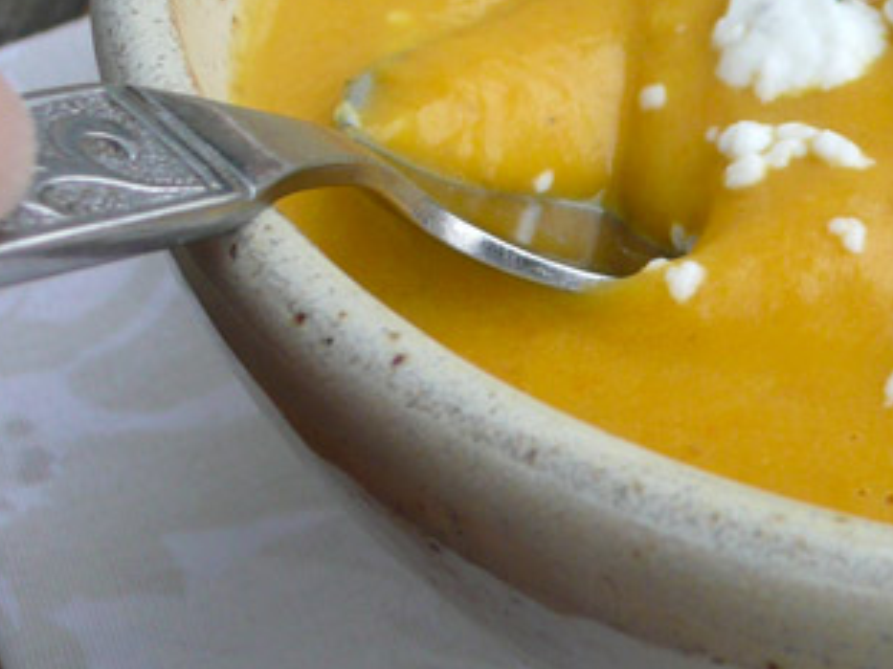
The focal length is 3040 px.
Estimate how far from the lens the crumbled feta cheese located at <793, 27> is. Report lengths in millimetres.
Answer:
256
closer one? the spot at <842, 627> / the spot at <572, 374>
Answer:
spot at <842, 627>
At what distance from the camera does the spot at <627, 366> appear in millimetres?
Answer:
239
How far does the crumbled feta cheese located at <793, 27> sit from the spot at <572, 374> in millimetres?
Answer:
38
